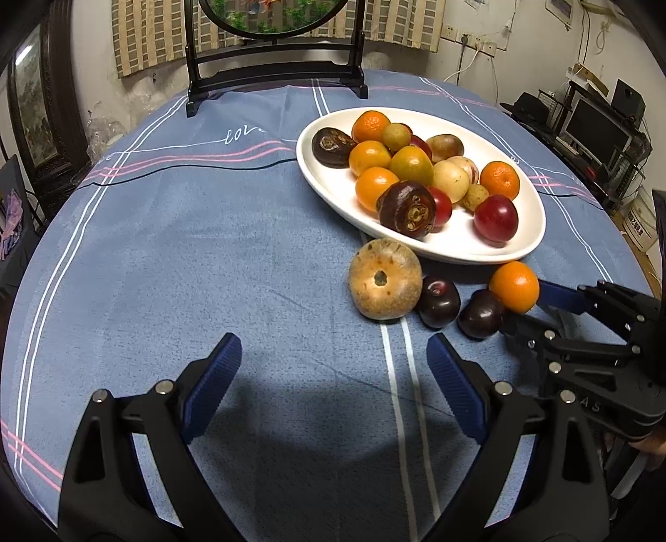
(1) Does the white plate or the round brown fruit at (385, 272) sit farther from the camera?
A) the white plate
B) the round brown fruit
Solution: A
(2) Measure the width of the round brown fruit at (385, 272) from the image.
A) 4.2cm
B) 7.7cm
C) 2.3cm
D) 14.2cm
Solution: A
(3) How far from the camera would you say the tan round fruit at (449, 177) is?
A) 28.5cm
B) 19.0cm
C) 12.7cm
Solution: B
